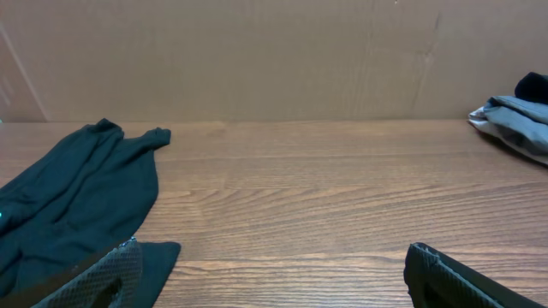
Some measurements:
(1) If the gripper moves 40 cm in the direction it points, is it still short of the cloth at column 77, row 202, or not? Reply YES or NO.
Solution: NO.
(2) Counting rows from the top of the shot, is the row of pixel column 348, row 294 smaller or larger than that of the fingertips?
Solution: Larger.
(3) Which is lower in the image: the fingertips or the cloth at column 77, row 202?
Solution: The fingertips.
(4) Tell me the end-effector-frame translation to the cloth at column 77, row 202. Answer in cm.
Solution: 26 cm to the left / 14 cm down / 22 cm forward.
